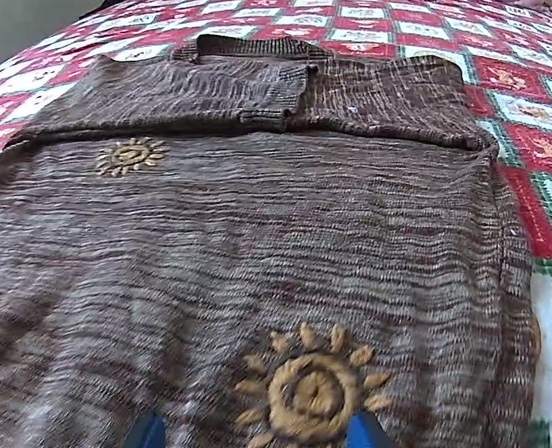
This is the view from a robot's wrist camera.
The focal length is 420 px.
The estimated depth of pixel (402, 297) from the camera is 0.16 metres.
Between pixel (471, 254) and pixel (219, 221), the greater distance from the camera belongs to pixel (219, 221).
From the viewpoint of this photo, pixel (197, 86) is 0.36 metres away.
